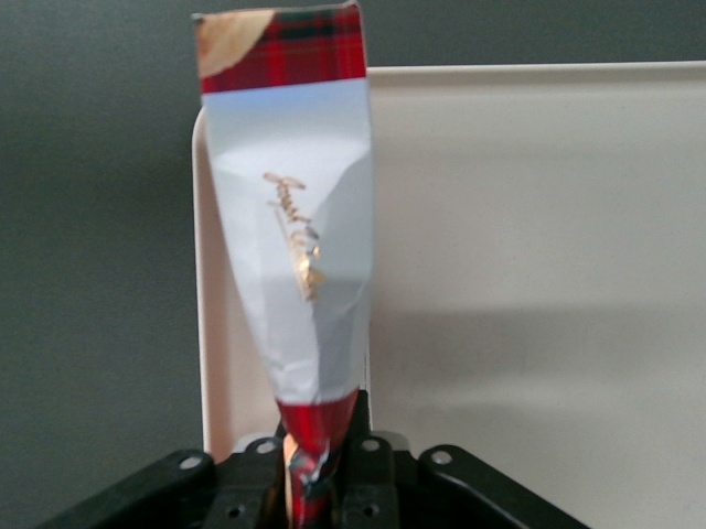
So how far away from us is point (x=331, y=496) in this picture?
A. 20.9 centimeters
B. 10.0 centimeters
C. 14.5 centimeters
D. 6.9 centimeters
B
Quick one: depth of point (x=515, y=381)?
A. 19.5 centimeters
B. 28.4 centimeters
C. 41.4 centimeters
A
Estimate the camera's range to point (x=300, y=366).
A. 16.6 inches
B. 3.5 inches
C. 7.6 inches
B
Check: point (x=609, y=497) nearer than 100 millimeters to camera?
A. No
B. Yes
A
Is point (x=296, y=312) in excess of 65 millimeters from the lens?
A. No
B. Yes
B
